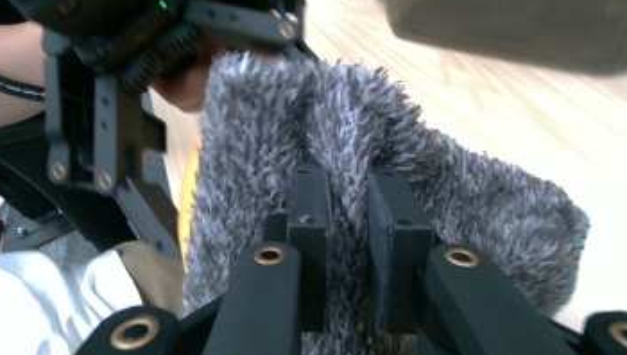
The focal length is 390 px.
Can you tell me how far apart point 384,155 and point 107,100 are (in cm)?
12.5

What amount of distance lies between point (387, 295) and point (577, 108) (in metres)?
0.26

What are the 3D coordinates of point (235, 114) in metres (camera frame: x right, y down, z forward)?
(-0.019, -0.016, 0.095)

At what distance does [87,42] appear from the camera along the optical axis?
158 mm

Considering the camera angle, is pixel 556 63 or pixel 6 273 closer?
pixel 556 63

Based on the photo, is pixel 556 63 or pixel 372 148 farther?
pixel 556 63

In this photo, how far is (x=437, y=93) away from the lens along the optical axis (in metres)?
0.30

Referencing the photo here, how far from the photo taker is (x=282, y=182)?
0.10 metres

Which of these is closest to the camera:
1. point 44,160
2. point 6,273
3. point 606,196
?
point 606,196

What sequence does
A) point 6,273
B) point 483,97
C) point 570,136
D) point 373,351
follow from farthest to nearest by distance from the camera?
point 6,273 → point 483,97 → point 570,136 → point 373,351

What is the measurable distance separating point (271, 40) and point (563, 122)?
212 mm

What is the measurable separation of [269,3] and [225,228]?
112mm

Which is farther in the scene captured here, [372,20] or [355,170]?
[372,20]

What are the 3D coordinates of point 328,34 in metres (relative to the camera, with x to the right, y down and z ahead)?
(0.015, -0.145, 0.391)

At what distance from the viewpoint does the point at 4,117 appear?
34.2cm

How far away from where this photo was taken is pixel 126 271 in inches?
14.41

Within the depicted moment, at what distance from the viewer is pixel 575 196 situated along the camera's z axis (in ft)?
0.75

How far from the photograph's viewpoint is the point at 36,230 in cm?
131.0

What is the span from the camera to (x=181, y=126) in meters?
0.36

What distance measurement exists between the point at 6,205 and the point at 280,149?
177.1cm

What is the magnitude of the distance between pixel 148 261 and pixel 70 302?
72mm

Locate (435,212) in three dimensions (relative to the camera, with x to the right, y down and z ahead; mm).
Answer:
(35, 10, 112)

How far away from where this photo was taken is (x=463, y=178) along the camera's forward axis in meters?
0.11
